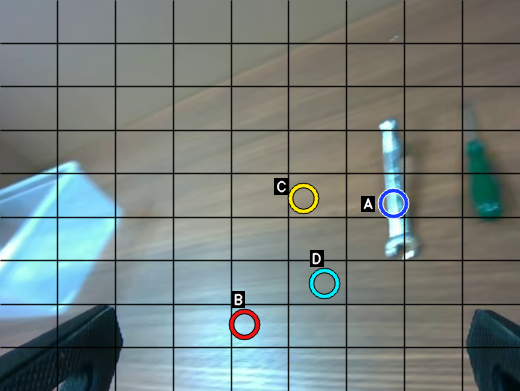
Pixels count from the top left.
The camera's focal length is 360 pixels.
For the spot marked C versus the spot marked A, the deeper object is the spot marked C.
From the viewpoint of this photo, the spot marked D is 27.7 cm away.
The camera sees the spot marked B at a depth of 29.4 cm.
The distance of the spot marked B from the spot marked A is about 15.3 cm.
